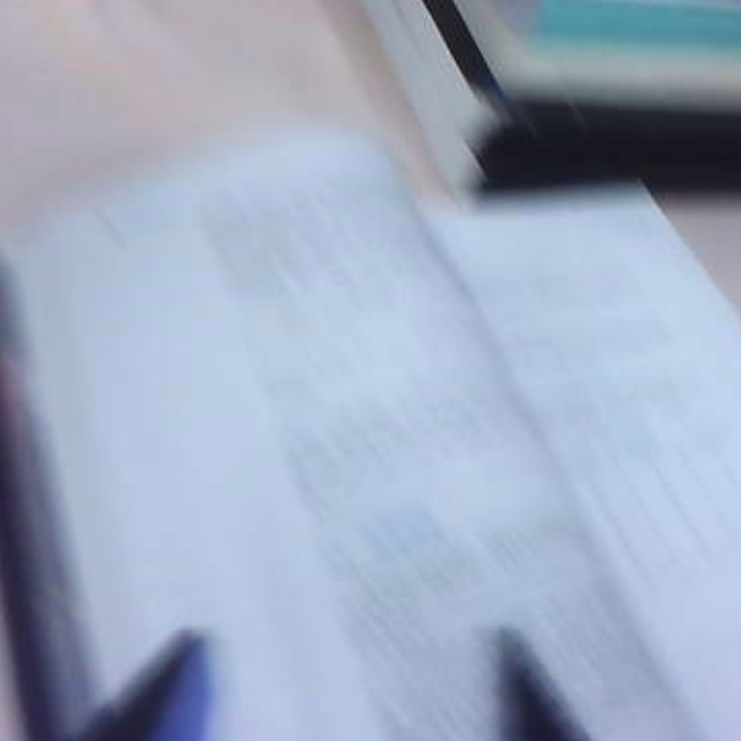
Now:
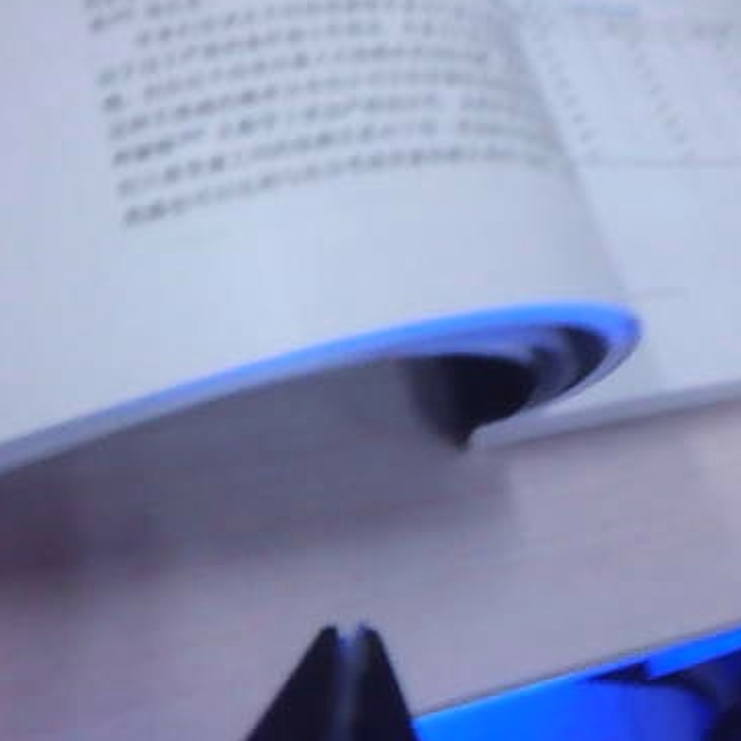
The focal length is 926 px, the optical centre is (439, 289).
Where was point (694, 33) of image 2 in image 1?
[689, 435]
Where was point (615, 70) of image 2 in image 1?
[642, 490]
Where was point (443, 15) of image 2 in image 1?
[569, 590]
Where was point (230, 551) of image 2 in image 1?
out of view
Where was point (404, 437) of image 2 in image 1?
out of view
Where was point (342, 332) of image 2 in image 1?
out of view
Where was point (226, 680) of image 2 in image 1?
out of view
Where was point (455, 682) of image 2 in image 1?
out of view
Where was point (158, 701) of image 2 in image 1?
out of view
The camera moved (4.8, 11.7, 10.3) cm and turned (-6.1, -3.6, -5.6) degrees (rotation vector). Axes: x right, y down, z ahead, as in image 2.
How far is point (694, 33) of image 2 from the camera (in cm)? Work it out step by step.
In image 1: (689, 435)
Lens distortion: small
Without the rotation = (689, 435) rotated by (6.1, 3.6, 5.6) degrees = (738, 364)
Parallax in y = 364 - 33 = 331 px
Pixels from centre = 364 - 289 = 75 px
Depth = (focal length * move down - pixels from centre * move ahead) / parallax = (926 * 11.7 - 75 * 10.3) / 331 = (10834.2 - 772.5) / 331 = 10061.7 / 331 = 30.4 cm
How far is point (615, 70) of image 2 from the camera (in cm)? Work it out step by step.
In image 1: (642, 490)
Lens distortion: small
Without the rotation = (642, 490) rotated by (6.1, 3.6, 5.6) degrees = (684, 413)
Parallax in y = 413 - 70 = 343 px
Pixels from centre = 413 - 289 = 124 px
Depth = (focal length * move down - pixels from centre * move ahead) / parallax = (926 * 11.7 - 124 * 10.3) / 343 = (10834.2 - 1277.2) / 343 = 9557 / 343 = 27.9 cm
